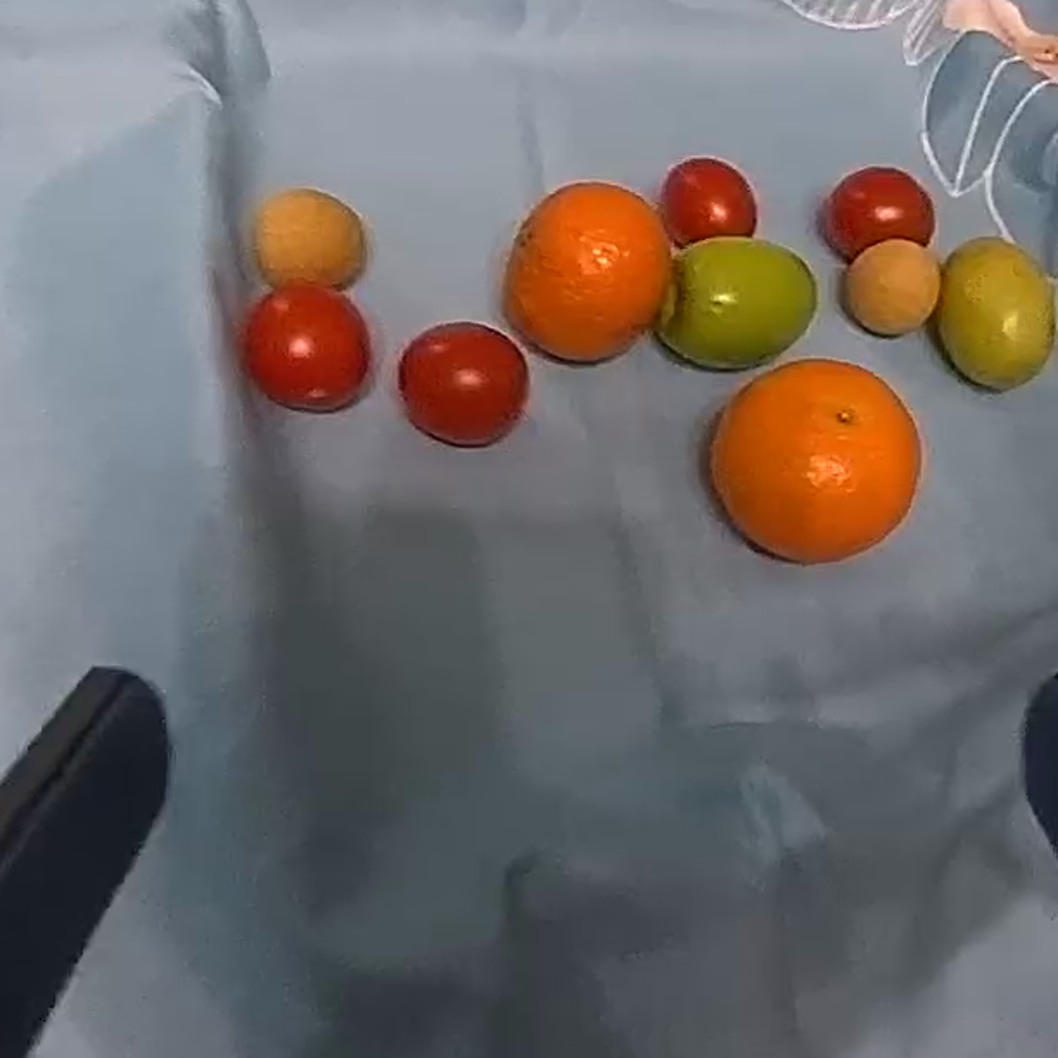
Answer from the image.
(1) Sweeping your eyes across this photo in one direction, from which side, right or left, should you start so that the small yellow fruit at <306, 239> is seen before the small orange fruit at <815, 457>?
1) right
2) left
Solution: 2)
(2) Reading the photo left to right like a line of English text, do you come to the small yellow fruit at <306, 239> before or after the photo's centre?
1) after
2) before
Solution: 2)
